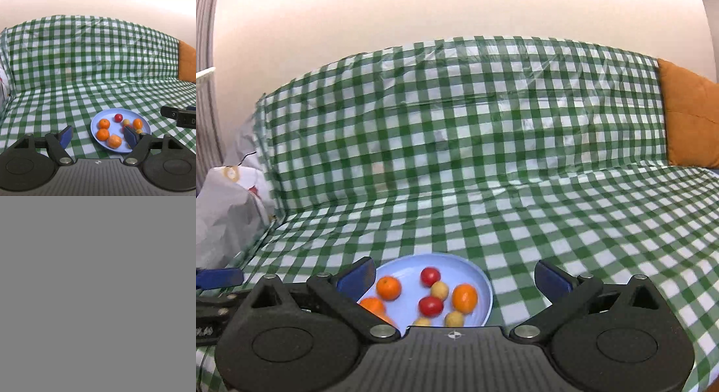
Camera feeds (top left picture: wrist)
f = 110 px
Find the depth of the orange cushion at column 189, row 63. 0.839 m
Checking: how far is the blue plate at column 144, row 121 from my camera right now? 0.367 m
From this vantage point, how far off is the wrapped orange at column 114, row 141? 0.285 m
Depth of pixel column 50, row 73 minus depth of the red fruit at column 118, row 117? 0.188 m
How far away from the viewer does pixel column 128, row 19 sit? 0.668 m
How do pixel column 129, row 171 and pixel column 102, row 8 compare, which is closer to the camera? Pixel column 129, row 171
